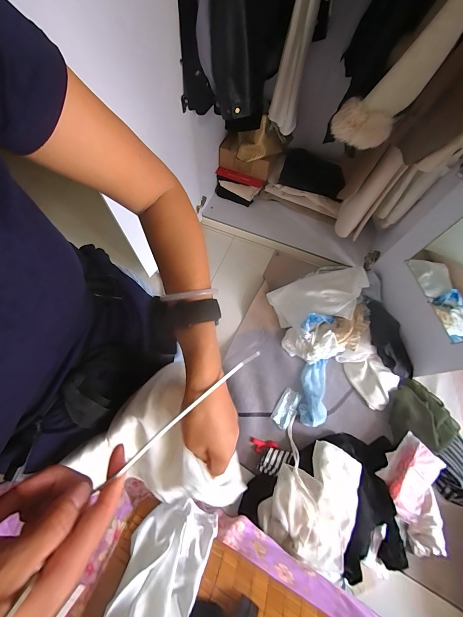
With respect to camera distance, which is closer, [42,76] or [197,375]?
[42,76]

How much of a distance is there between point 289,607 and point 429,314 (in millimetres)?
885

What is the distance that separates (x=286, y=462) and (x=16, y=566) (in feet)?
3.666

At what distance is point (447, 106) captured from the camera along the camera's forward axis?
0.642 metres

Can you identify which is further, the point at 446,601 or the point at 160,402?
the point at 446,601

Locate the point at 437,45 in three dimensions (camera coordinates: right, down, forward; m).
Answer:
(0.436, -0.566, 0.538)

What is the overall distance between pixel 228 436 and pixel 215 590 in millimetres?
640

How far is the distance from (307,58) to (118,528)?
1.669 metres

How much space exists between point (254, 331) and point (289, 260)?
429 mm

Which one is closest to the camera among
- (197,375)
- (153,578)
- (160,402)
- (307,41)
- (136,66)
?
(197,375)

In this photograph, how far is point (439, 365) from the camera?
1021 millimetres

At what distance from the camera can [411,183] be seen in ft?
3.135

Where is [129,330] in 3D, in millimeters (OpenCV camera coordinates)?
(-137, 23, 346)

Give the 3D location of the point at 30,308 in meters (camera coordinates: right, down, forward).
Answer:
(-0.132, -0.002, 0.163)

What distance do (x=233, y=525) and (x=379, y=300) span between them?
0.962 metres

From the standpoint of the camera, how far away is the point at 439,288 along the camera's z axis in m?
1.229

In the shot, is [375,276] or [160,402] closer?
[160,402]

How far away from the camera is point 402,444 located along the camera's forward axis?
1.166 m

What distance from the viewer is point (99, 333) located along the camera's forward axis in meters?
0.313

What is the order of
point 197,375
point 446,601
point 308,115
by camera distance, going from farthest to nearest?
point 308,115
point 446,601
point 197,375

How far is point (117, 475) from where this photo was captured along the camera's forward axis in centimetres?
21.6

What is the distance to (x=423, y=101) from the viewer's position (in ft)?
2.120

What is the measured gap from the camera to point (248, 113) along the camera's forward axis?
0.783m
